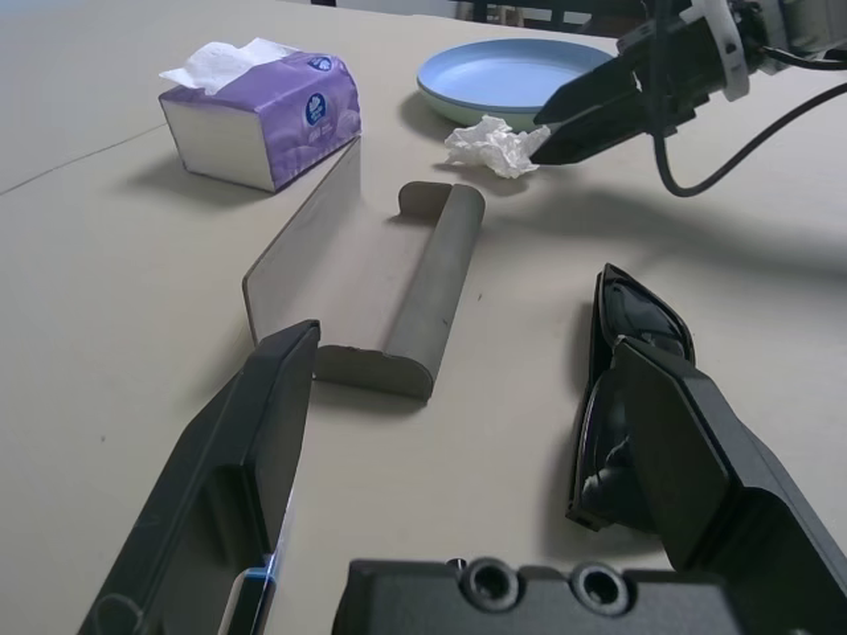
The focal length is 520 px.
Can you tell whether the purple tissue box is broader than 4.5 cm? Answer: yes
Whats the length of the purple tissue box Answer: 15.0 cm
